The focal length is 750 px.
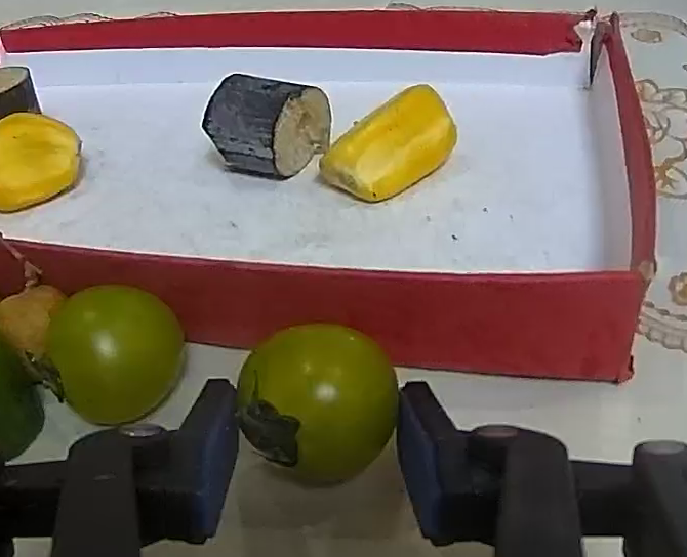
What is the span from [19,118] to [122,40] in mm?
104

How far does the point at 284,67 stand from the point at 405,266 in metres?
0.159

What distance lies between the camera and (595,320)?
0.584 ft

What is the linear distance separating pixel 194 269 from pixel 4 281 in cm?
6.8

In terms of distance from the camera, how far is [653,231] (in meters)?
0.187

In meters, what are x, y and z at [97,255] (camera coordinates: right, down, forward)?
(-0.065, -0.006, 0.196)

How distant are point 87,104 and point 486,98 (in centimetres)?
19.4

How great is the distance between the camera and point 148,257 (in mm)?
193

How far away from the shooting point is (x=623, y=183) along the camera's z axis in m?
0.238

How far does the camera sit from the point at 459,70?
338mm

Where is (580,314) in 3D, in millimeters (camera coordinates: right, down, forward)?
(57, 9, 178)

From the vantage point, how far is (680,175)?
27.1 cm

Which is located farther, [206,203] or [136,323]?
[206,203]

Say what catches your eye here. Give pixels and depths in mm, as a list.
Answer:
- red tray (420, 305): 184 mm
- green tomato (320, 402): 135 mm

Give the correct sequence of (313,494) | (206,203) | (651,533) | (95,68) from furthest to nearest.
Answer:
(95,68), (206,203), (313,494), (651,533)

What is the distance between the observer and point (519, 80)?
0.333 meters

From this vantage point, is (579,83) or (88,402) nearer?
(88,402)

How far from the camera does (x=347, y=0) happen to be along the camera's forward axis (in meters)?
0.479
